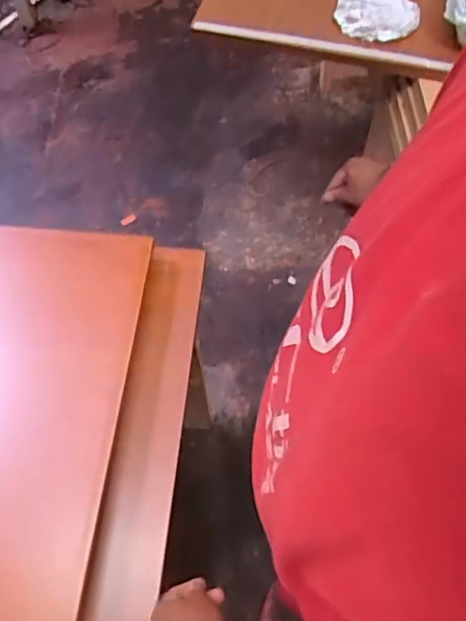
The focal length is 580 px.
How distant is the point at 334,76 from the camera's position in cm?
193.4

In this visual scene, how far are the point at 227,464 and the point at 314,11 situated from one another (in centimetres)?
104.6

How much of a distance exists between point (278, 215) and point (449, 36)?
2.496 feet

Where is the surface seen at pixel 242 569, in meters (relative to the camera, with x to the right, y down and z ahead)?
(0.021, 0.589, 1.319)

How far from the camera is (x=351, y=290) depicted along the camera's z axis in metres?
0.352

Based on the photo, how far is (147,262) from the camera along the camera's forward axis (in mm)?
1017

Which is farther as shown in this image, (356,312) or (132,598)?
(132,598)

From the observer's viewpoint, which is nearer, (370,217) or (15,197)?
(370,217)

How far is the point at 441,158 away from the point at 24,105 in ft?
6.733

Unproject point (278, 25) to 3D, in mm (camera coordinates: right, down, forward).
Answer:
(95, -592, 1210)

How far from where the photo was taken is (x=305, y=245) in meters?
1.705

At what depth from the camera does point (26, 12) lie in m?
2.283

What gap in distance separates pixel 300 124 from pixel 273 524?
180.0 centimetres

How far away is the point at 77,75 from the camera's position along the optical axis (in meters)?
2.133

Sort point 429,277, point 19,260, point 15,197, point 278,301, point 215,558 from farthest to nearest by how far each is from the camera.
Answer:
point 15,197 → point 278,301 → point 215,558 → point 19,260 → point 429,277

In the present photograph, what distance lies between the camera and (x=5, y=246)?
1012mm

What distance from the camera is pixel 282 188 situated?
184.2 centimetres

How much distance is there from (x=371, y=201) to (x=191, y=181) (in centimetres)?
148.4

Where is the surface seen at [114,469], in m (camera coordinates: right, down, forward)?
(-0.189, 0.253, 0.926)

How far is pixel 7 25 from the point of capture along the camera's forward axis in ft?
7.437

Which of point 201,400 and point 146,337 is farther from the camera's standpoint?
point 201,400

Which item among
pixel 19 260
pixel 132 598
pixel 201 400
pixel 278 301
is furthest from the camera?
pixel 278 301

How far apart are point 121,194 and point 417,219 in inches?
63.93
